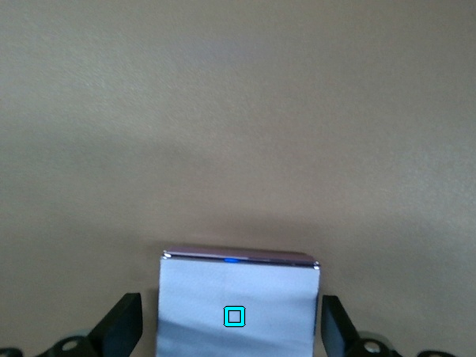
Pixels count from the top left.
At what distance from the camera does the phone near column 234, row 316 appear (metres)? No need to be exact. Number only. 0.14
